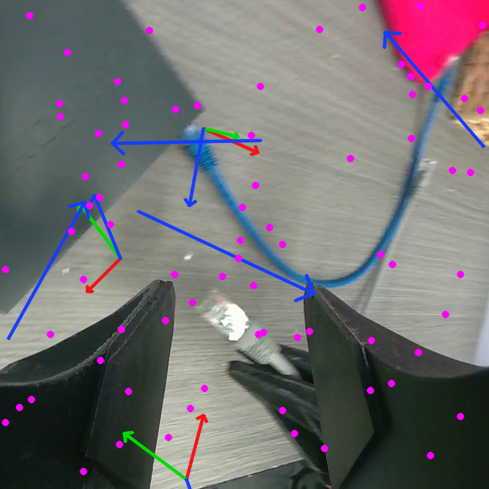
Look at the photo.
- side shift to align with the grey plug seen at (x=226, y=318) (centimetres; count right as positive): -0.5
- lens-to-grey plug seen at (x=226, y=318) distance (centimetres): 15.7
